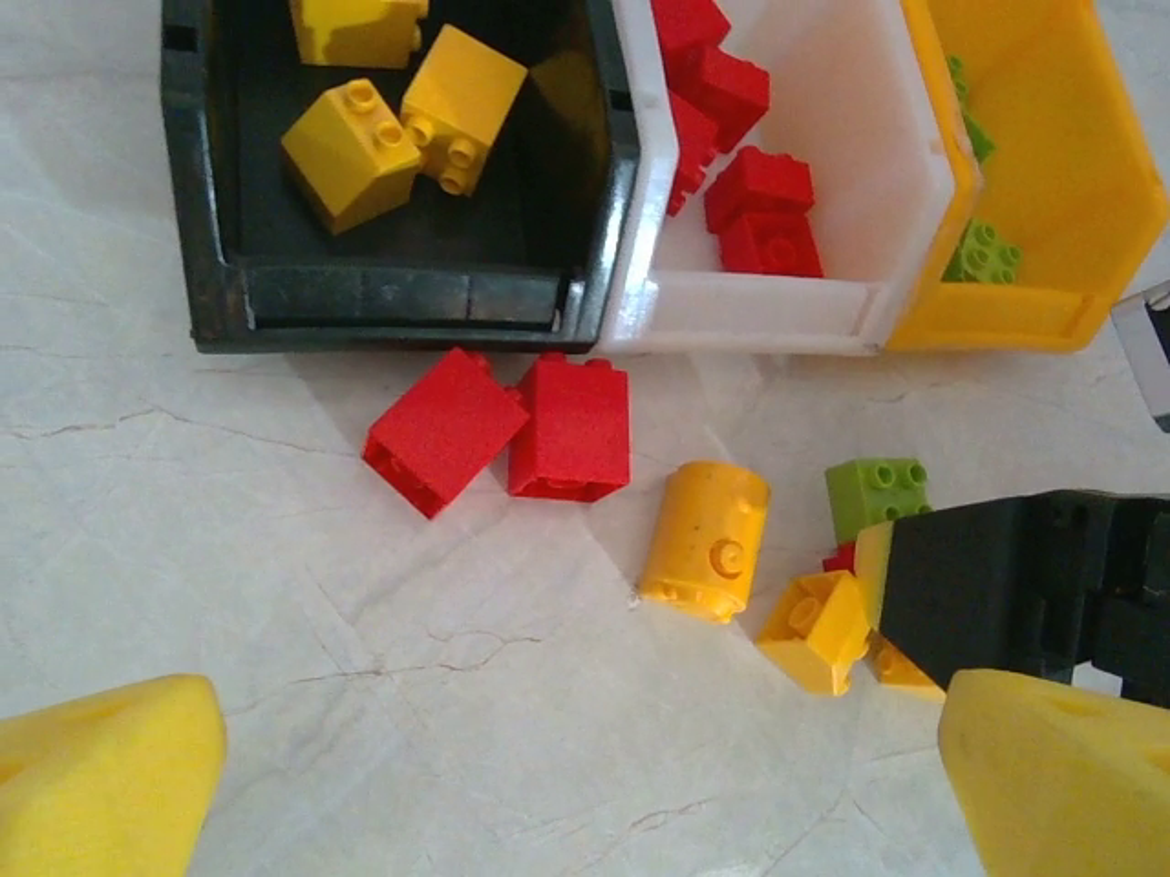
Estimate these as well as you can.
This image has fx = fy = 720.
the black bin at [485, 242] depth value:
26.4cm.
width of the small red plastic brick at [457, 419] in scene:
3.1cm.
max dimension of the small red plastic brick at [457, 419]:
4.7cm.
